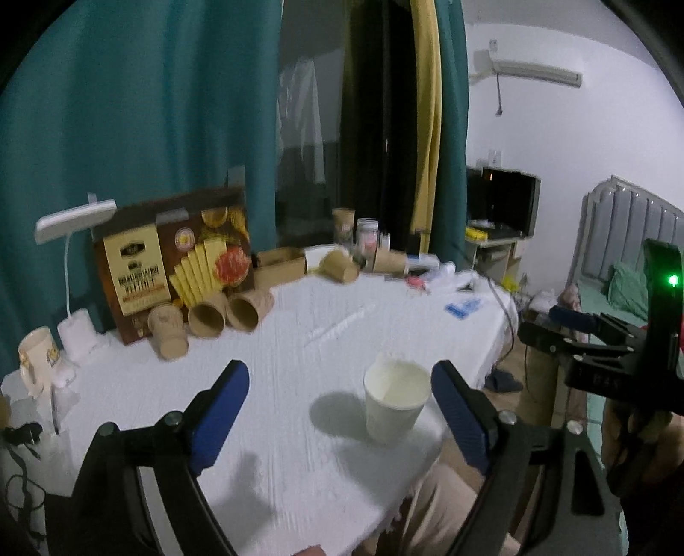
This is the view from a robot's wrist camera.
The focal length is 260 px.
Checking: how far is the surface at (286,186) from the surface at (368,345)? It comes to 131.3 cm.
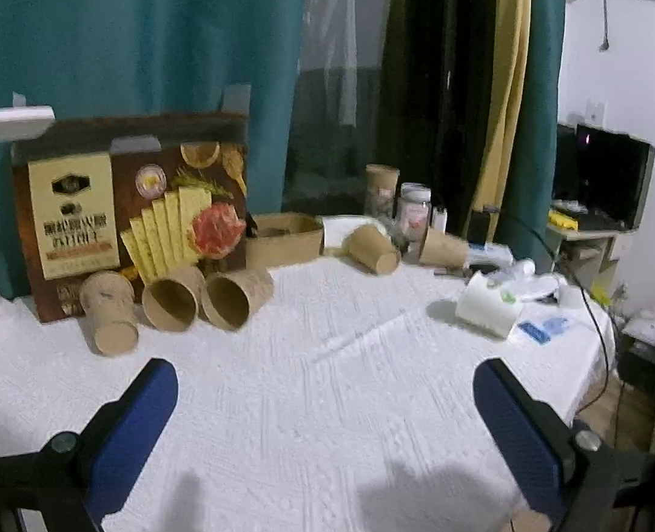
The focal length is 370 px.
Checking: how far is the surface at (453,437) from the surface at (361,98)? It comes to 137.2 cm.
